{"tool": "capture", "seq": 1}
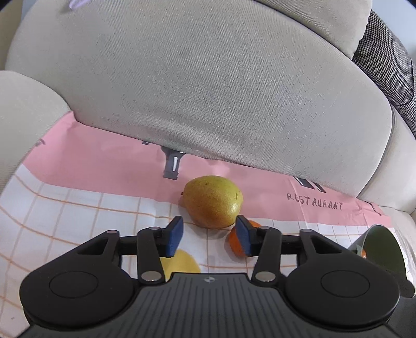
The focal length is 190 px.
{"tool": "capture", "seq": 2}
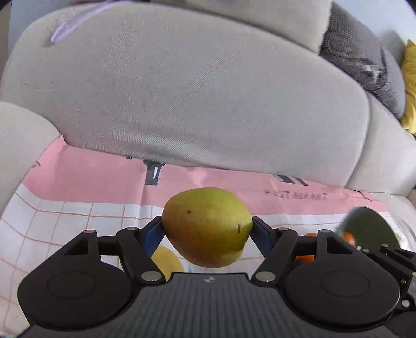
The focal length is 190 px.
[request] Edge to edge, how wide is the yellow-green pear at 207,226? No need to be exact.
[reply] about 6 cm
